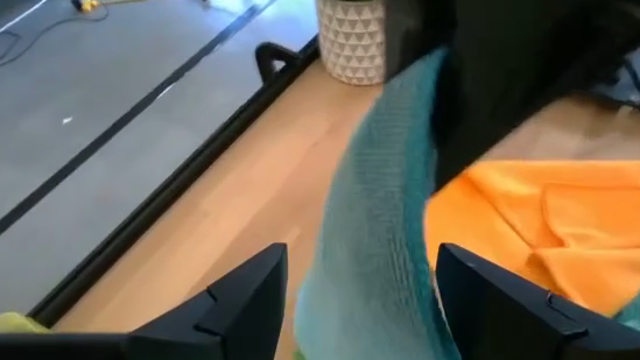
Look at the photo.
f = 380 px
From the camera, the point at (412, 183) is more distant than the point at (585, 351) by 5 cm.
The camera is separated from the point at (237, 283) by 7 cm.
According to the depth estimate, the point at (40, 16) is 260 cm from the camera.
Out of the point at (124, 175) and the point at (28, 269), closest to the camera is the point at (28, 269).
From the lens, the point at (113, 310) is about 40 cm away.
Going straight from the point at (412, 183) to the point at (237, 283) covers 5 cm.
